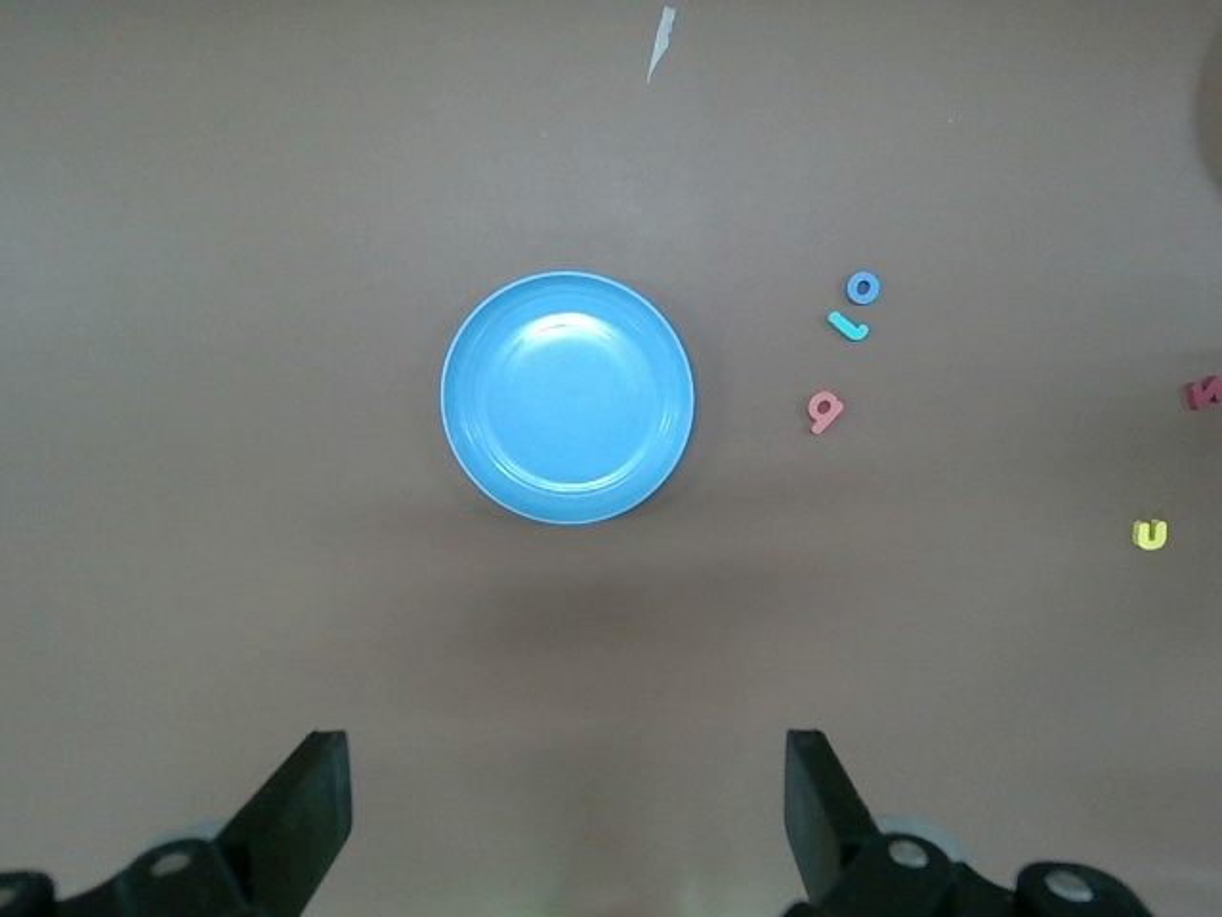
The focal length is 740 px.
1. narrower than 140 mm, the blue plate at (566, 377)?
No.
2. Let me know the depth of the blue plate at (566, 377). Tell me briefly.
Roughly 595 mm from the viewpoint.
